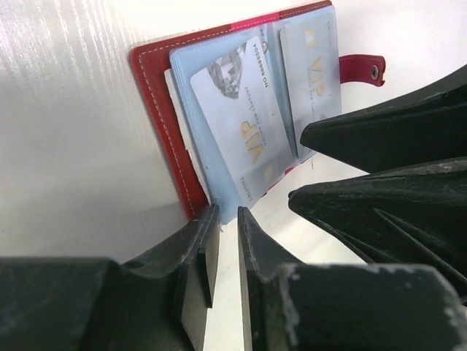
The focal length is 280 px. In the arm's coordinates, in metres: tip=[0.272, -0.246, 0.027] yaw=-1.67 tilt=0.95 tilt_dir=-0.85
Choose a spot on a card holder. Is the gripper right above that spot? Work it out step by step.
Card holder: pixel (157, 96)
Going straight down, the gripper lands at: (200, 201)
Gap right in the picture ≈ -0.025 m
Gap up in the picture ≈ 0.058 m
Picture right, in the arm's axes = (cos(yaw), sin(yaw)) = (cos(-1.67), sin(-1.67)) = (-0.099, -0.995)
Picture up, in the arm's axes = (-sin(yaw), cos(yaw)) = (0.995, -0.099)
Move = gap right × picture right + gap up × picture up = -0.025 × (-0.099, -0.995) + 0.058 × (0.995, -0.099) = (0.060, 0.019) m
Goal = tip + move = (0.272, -0.246) + (0.060, 0.019) = (0.332, -0.227) m
Distance to move = √(0.060² + 0.019²) = 0.063 m
Lined up (within 0.02 m)? 0.063 ≥ 0.02, so no
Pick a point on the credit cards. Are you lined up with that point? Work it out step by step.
Credit cards: pixel (241, 118)
Going straight down, the gripper lands at: (200, 201)
Gap right in the picture ≈ 0.024 m
Gap up in the picture ≈ 0.047 m
Picture right, in the arm's axes = (cos(yaw), sin(yaw)) = (cos(-1.67), sin(-1.67)) = (-0.099, -0.995)
Picture up, in the arm's axes = (-sin(yaw), cos(yaw)) = (0.995, -0.099)
Move = gap right × picture right + gap up × picture up = 0.024 × (-0.099, -0.995) + 0.047 × (0.995, -0.099) = (0.044, -0.029) m
Goal = tip + move = (0.272, -0.246) + (0.044, -0.029) = (0.316, -0.275) m
Distance to move = √(0.044² + (-0.029)²) = 0.053 m
Lined up (within 0.02 m)? 0.053 ≥ 0.02, so no
